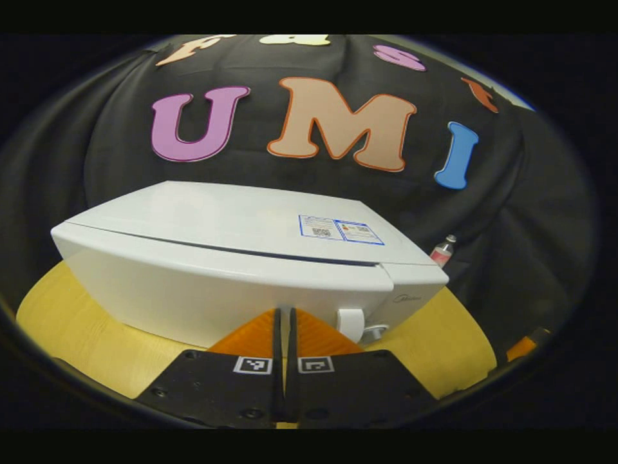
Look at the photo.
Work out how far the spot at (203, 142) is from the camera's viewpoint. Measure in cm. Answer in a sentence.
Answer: The z-distance from the camera to the spot at (203, 142) is 43.0 cm.
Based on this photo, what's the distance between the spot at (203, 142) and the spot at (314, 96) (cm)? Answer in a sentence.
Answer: Taking depth into account, the spot at (203, 142) and the spot at (314, 96) are 30.6 cm apart.
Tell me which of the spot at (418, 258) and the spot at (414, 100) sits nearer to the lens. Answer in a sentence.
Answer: Between the spot at (418, 258) and the spot at (414, 100), the one that comes first in depth is the spot at (418, 258).
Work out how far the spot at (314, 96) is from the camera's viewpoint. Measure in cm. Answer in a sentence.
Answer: The depth at the spot at (314, 96) is 38.5 cm.
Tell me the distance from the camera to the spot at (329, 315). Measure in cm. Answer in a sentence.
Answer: The estimated depth of the spot at (329, 315) from the camera is 14.9 cm.
